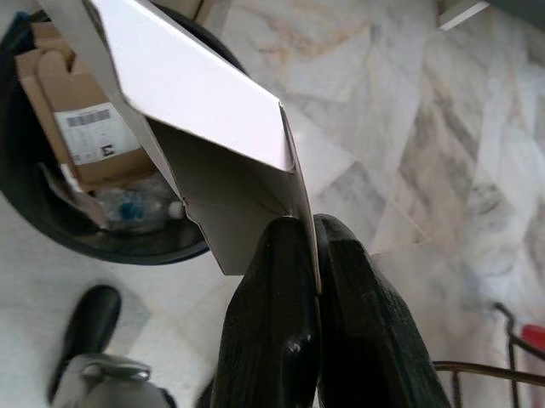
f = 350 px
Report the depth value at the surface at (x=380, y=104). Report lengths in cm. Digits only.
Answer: 91.6
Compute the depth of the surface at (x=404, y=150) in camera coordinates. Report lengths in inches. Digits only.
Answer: 37.1
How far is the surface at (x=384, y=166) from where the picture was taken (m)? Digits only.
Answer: 0.910
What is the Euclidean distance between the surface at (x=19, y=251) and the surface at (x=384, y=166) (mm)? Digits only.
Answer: 801
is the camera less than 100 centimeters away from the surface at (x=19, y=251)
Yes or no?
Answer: Yes.
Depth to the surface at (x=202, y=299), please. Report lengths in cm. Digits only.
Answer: 66.0
